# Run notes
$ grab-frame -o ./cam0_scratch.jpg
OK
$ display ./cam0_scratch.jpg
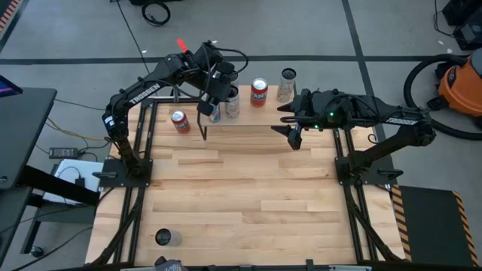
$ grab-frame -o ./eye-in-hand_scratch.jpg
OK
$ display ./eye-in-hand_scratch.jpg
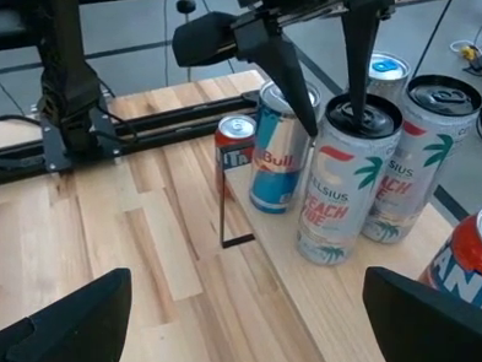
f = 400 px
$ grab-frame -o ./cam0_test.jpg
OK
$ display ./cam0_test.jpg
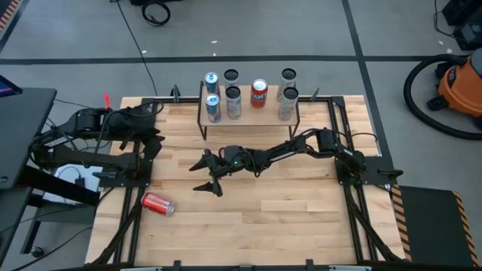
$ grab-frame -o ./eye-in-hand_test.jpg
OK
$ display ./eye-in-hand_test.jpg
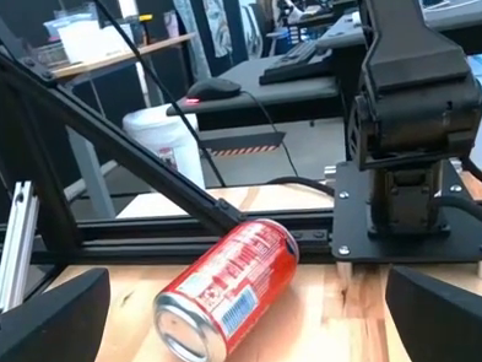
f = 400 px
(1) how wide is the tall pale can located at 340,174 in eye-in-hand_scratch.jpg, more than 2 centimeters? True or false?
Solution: True
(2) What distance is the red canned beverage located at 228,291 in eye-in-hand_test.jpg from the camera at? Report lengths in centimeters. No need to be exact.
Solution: 26
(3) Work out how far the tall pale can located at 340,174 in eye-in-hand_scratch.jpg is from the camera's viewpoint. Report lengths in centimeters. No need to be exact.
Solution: 28
